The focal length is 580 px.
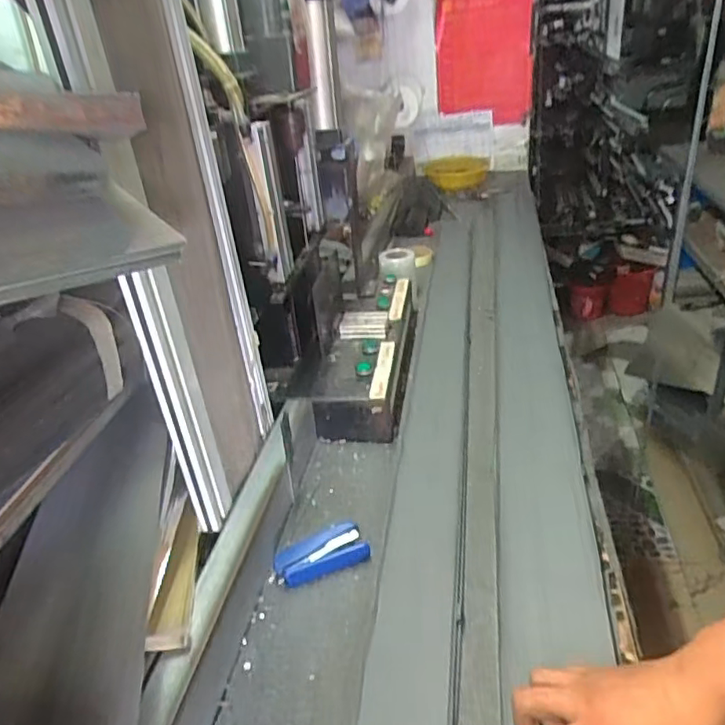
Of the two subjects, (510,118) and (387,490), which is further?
(510,118)

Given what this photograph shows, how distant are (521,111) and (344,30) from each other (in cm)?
84.5

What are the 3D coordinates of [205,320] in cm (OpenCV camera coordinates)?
(-16.9, -4.5, 62.4)

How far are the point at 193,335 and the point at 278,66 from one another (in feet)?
1.564

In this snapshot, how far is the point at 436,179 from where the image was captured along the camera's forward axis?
2.008m

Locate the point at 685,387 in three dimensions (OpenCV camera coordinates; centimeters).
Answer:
(93.1, 7.1, 167.4)

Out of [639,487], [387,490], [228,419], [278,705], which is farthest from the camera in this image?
[639,487]

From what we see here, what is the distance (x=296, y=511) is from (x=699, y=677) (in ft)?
1.564

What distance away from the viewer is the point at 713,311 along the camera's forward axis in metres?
1.818

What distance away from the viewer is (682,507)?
1.839 m

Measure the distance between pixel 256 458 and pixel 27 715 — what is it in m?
0.375

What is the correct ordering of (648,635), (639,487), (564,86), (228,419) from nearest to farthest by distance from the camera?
(228,419) → (648,635) → (639,487) → (564,86)

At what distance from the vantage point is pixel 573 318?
2.784m

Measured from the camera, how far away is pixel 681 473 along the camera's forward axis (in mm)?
1939

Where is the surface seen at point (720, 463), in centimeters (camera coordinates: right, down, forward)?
(99.3, 27.9, 160.9)

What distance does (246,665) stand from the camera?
23.21 inches

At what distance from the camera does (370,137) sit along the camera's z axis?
6.208 feet

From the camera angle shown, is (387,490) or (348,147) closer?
(387,490)

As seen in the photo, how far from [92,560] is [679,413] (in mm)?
1623

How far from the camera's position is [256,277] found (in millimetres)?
851

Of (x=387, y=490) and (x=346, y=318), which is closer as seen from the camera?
(x=387, y=490)

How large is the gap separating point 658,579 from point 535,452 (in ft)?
3.141

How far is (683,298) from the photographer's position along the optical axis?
1891mm
